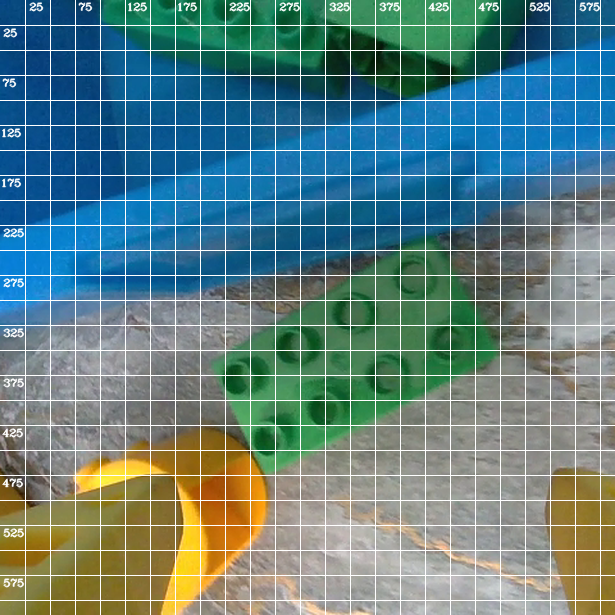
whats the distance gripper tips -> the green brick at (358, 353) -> 1.3in.
